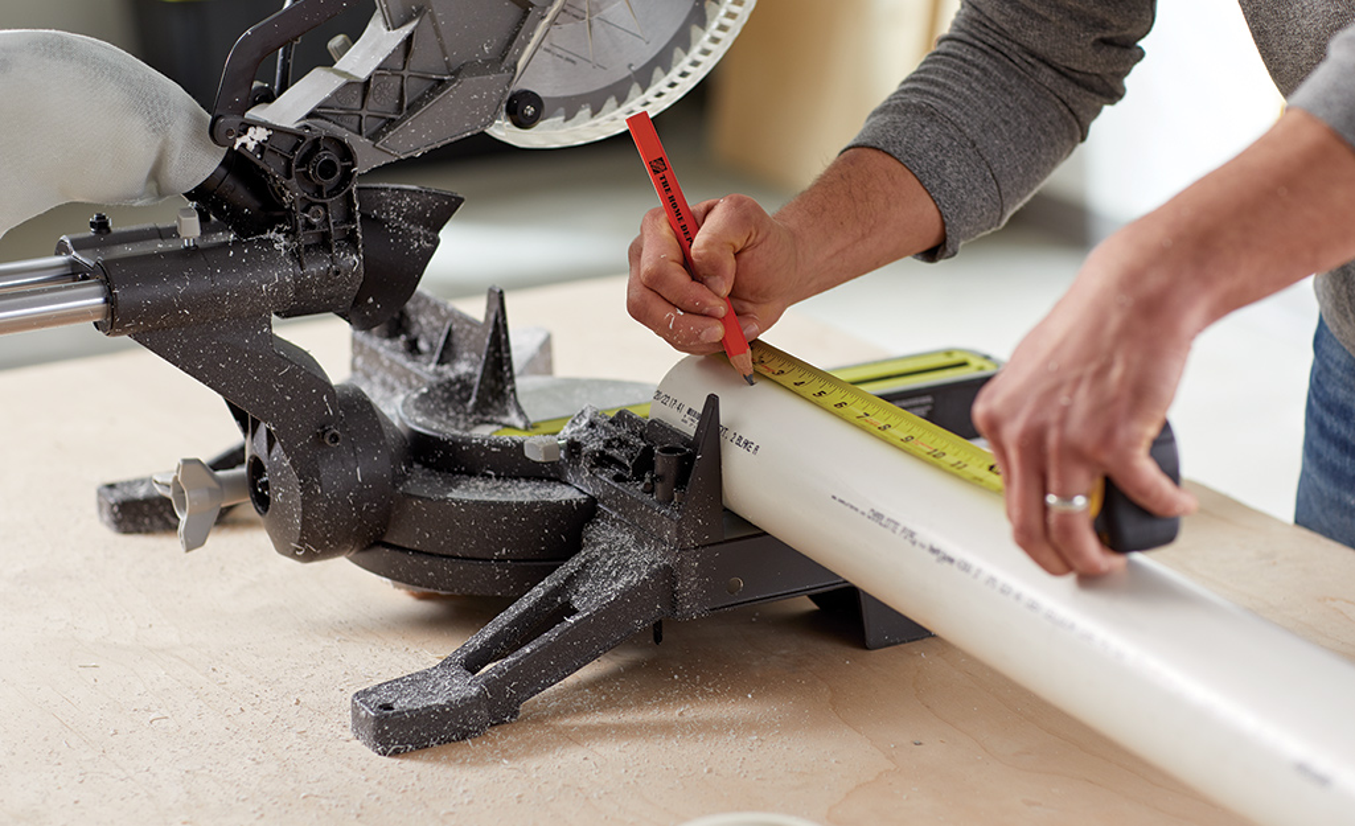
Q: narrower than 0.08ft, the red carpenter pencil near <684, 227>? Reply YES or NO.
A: YES
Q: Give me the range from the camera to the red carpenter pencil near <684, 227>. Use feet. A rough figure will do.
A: 4
